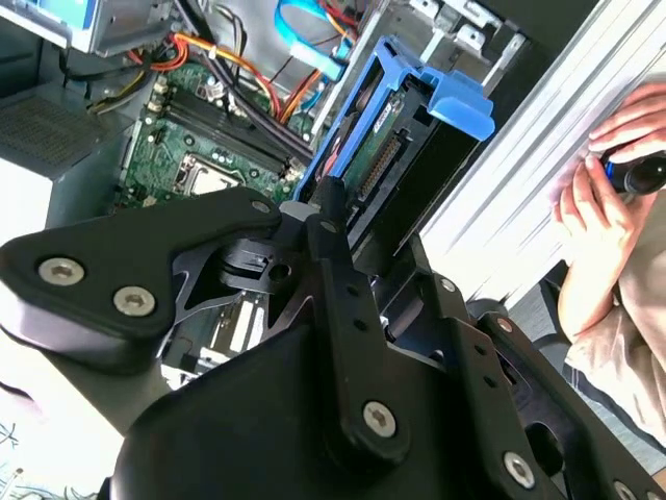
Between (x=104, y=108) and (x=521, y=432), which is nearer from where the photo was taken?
(x=521, y=432)

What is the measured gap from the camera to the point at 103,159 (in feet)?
1.282

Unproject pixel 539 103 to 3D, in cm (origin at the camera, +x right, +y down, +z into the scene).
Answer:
(21.5, -14.9, 42.2)

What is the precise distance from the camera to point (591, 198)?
43.6 cm

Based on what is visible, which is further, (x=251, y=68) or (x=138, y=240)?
(x=251, y=68)

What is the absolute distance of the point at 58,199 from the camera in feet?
1.081

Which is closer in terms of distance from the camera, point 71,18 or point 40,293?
point 40,293

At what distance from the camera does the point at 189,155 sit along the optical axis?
0.438 meters

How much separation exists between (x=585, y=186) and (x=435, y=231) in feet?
0.547

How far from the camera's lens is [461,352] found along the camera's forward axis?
0.091 m

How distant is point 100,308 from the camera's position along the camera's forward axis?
64mm

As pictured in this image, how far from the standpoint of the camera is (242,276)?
114 mm

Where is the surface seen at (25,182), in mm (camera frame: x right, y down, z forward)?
(-231, -49, 307)

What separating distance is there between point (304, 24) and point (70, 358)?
15.44 inches

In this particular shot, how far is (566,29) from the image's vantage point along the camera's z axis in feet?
0.758

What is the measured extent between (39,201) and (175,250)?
306mm

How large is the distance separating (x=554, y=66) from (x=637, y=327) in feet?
1.243
